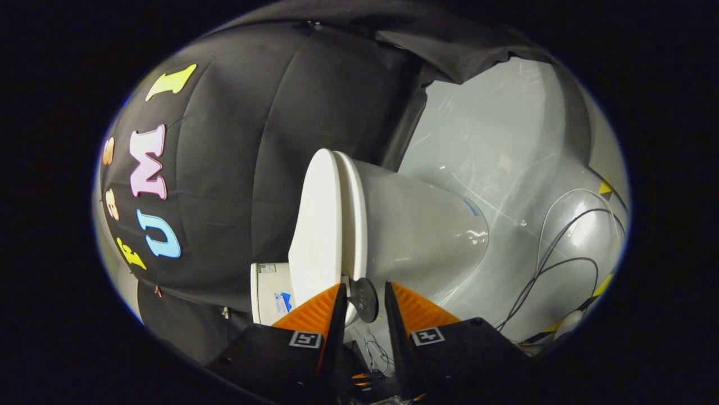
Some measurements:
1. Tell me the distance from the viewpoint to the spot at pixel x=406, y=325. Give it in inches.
3 inches
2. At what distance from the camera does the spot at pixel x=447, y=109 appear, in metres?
0.51 metres
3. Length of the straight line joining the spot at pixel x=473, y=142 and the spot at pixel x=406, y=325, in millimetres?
534 millimetres
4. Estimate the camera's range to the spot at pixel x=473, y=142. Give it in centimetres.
42 centimetres
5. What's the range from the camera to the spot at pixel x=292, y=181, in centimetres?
66 centimetres
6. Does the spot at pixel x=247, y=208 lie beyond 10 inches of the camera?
yep
